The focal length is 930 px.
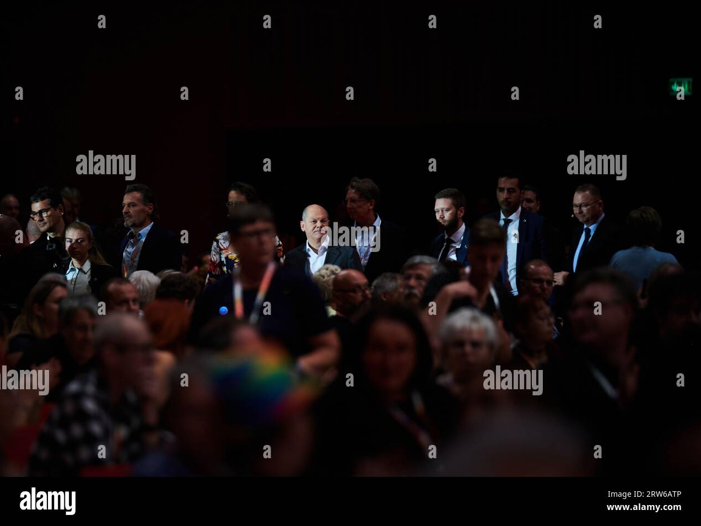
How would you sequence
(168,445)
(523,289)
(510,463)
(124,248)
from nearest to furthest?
(510,463) → (168,445) → (523,289) → (124,248)

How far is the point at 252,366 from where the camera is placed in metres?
2.55

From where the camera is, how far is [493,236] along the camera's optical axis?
13.0 feet

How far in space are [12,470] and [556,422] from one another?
1828mm

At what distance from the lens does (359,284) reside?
454cm

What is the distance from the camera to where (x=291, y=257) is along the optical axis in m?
5.85

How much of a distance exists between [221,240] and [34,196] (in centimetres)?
148

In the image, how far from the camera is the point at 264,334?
332 cm

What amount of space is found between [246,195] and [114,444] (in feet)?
12.1

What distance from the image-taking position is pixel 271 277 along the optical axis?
3.57m

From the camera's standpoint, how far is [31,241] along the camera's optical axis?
7324 mm

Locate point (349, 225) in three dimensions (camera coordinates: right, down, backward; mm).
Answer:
(-6, -260, -6496)

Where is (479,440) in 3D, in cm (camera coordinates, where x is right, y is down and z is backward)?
(22, 31, -161)

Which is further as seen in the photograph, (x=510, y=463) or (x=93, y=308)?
(x=93, y=308)

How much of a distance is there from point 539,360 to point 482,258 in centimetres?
51

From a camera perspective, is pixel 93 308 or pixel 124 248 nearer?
pixel 93 308

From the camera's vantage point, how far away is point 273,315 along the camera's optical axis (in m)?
3.52

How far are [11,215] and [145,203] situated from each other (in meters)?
2.05

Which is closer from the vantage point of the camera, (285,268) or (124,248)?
(285,268)

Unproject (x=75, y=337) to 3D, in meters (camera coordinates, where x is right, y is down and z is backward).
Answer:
(-1.09, 0.30, -3.68)

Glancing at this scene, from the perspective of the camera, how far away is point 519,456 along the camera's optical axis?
5.09ft

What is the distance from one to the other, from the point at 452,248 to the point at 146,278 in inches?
83.9

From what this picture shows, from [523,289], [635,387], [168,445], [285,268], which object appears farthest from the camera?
[523,289]
